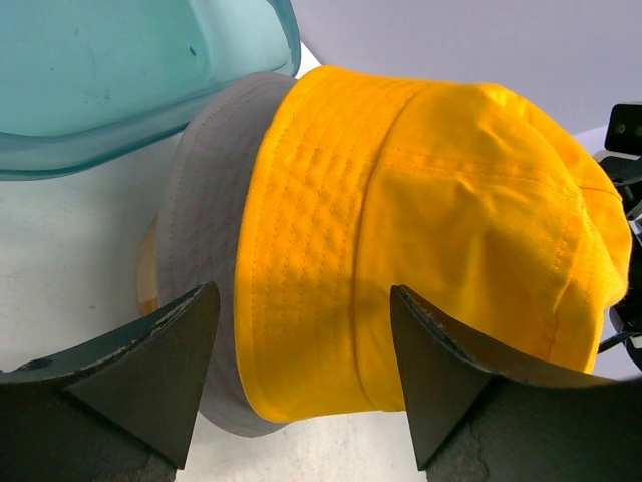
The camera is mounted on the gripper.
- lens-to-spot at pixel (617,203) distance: 20 cm.
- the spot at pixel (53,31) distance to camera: 25 cm.
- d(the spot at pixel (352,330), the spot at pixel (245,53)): 39 cm.
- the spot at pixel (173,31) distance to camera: 35 cm.
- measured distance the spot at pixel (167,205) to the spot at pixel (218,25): 31 cm.
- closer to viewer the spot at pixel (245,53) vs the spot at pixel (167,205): The spot at pixel (167,205).
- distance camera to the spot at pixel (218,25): 41 cm.
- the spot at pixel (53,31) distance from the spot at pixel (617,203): 34 cm.
